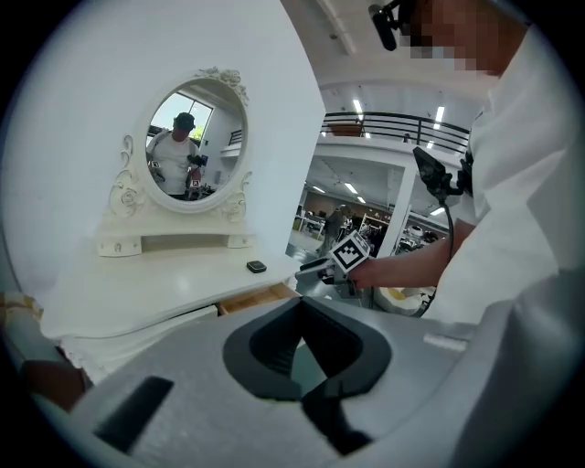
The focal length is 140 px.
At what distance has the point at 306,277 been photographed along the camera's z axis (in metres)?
0.362

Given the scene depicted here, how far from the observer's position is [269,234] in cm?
108.4

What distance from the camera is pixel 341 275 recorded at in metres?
0.313

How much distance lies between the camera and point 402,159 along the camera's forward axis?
1887 millimetres

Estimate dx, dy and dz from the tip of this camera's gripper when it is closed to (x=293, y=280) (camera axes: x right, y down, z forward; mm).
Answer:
(-22, 217, 645)

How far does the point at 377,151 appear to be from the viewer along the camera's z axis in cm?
212.1

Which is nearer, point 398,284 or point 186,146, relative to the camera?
point 398,284

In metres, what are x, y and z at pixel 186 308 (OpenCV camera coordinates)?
(-0.301, 0.209, 0.289)

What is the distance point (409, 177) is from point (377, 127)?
1439mm

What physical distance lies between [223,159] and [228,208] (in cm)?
27.3

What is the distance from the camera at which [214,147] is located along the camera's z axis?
57.6 centimetres

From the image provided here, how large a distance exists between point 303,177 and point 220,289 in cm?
110.3

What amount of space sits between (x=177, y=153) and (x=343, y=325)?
2.583 feet

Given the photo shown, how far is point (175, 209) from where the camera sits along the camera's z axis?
0.498 m

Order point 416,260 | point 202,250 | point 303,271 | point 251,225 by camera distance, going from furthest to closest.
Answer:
point 251,225 > point 202,250 > point 303,271 > point 416,260

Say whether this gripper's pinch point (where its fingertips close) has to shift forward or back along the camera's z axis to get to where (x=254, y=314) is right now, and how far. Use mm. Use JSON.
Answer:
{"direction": "back", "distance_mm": 32}

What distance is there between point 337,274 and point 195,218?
0.678 meters

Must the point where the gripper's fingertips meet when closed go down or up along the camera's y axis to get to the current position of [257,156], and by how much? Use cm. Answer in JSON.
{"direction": "up", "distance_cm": 50.9}

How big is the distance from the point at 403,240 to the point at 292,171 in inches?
106.91

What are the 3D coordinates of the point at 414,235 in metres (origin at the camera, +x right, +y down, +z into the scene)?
(2.446, 0.061, 2.340)

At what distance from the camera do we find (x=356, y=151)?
236.5cm

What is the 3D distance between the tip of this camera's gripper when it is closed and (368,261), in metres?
0.253

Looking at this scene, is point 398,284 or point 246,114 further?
point 246,114

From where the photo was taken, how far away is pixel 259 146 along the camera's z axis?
73.2cm

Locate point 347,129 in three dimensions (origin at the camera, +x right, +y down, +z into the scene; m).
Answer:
(1.165, -2.341, 2.586)

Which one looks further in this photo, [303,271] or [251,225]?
[251,225]

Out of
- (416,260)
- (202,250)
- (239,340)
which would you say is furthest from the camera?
(202,250)
